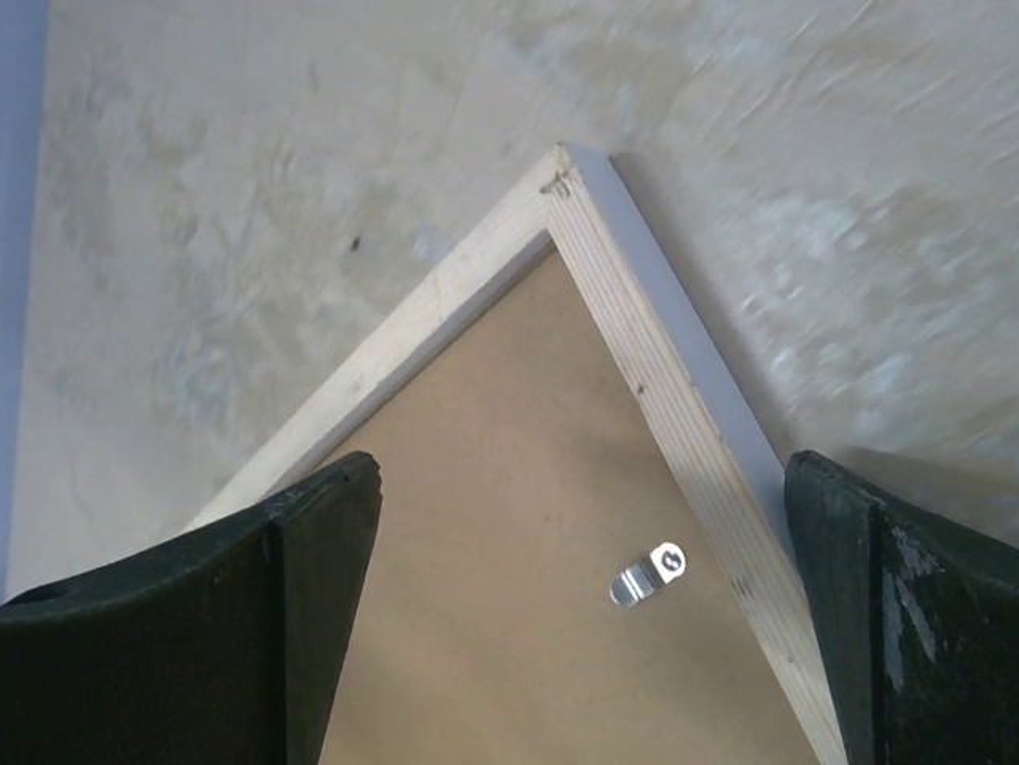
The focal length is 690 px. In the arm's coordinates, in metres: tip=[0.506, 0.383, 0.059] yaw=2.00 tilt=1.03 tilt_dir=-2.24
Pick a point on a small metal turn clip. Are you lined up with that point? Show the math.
Small metal turn clip: pixel (658, 566)
Spot straight below the gripper: (653, 452)
Gap right in the image ~ 0.000 m
Gap up in the image ~ -0.029 m
Image right, in the arm's axes = (cos(yaw), sin(yaw)) = (cos(2.00), sin(2.00)) = (-0.416, 0.909)
Image up, in the arm's axes = (-sin(yaw), cos(yaw)) = (-0.909, -0.416)
Move = gap right * image right + gap up * image up = 0.000 * (-0.416, 0.909) + (-0.029) * (-0.909, -0.416) = (0.026, 0.012) m
Goal = tip + move = (0.506, 0.383) + (0.026, 0.012) = (0.532, 0.395) m
Length of the move = sqrt(0.026**2 + 0.012**2) = 0.029 m
Lined up (within 0.02 m)? 0.029 >= 0.02, so no
